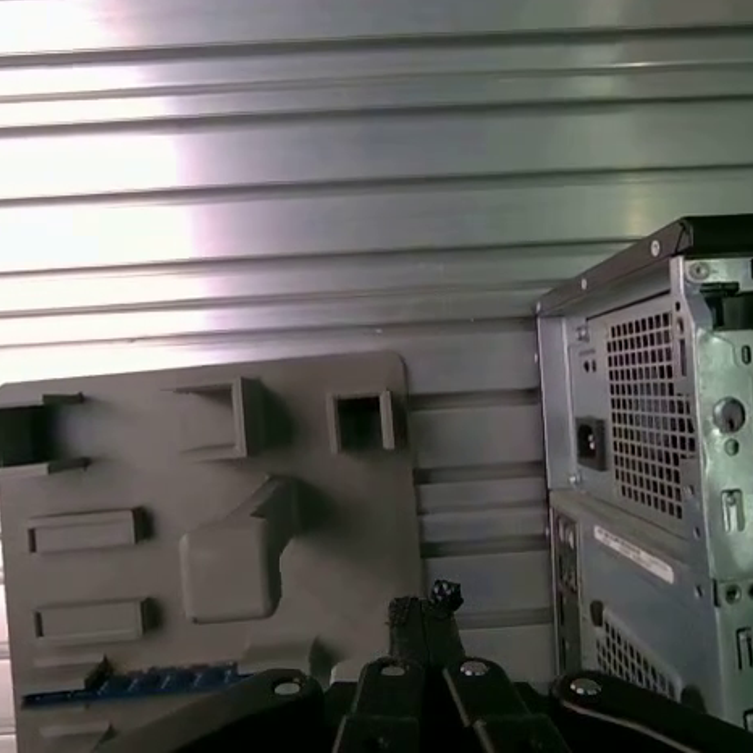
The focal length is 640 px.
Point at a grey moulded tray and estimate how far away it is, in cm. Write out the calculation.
Position in the image: (133, 542)
Edge pixels: (5, 570), (417, 534)
Apparent size = sqrt((417 - 5)**2 + (570 - 534)**2) = 414 px
Actual size ~ 21.6 cm
Depth = focal length * actual size / apparent size = 640 * 21.6 / 414 = 33.4 cm
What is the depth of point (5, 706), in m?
0.335
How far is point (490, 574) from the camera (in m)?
0.344
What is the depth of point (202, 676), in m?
0.318
